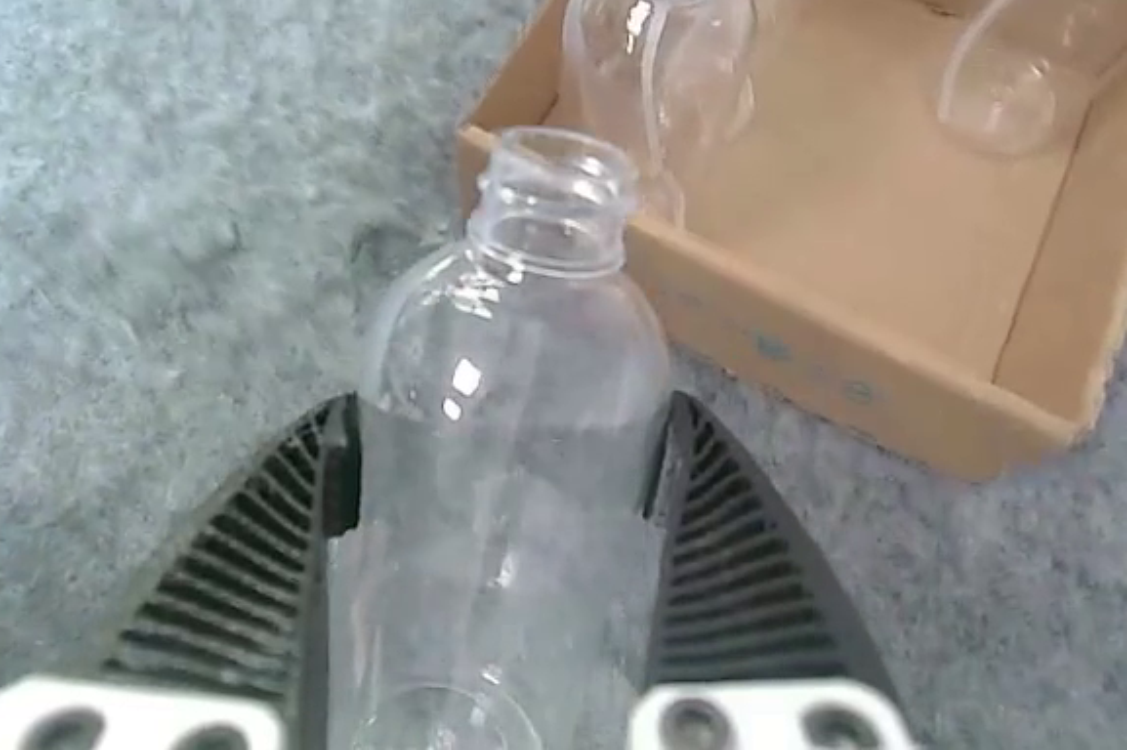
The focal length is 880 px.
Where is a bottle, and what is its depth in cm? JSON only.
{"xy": [661, 6], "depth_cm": 17.2}
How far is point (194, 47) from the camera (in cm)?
29.5
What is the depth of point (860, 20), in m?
0.299
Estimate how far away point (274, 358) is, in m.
0.250
